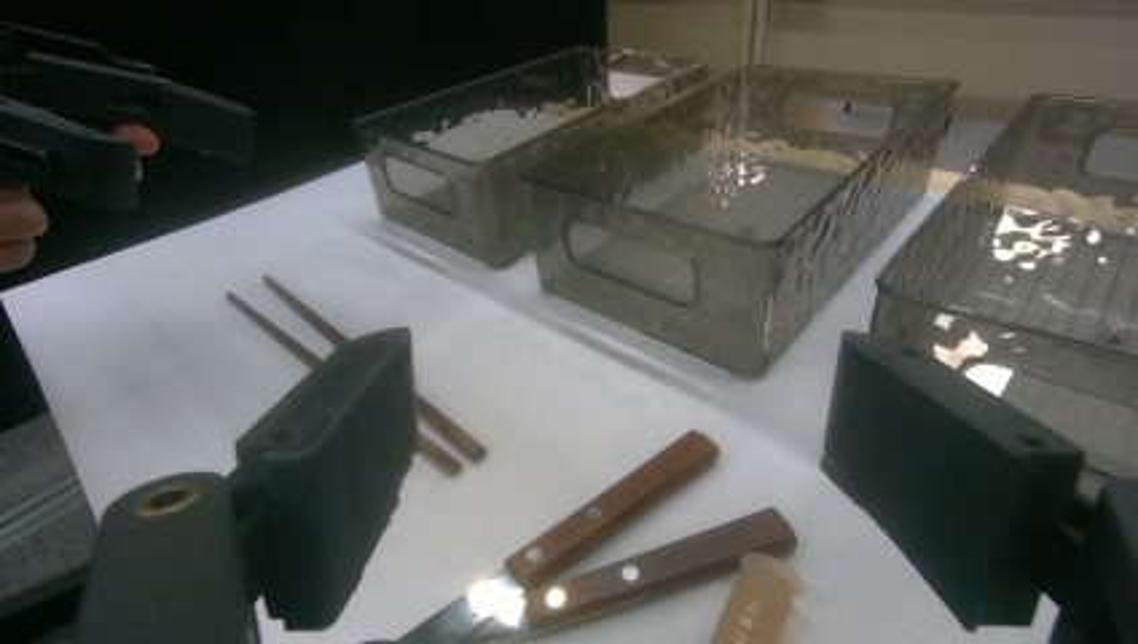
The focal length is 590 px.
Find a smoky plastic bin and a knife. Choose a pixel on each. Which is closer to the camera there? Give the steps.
Smoky plastic bin: at (717, 207), depth ≈ 43.0 cm
Knife: at (570, 599), depth ≈ 19.5 cm
Comparison: 19.5 < 43.0
Answer: knife
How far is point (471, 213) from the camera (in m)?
0.377
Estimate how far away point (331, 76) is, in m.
1.046
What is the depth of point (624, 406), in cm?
28.0
